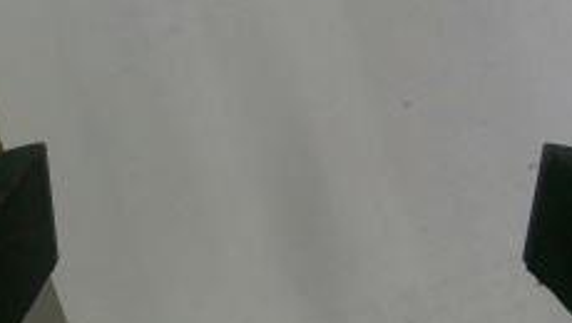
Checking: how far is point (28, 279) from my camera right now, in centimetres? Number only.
8.3
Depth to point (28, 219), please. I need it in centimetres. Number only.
8.2
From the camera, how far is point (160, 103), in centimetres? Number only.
21.6
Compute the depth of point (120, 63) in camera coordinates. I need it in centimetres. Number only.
21.3
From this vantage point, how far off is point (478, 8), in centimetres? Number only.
21.8
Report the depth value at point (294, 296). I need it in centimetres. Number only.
22.9
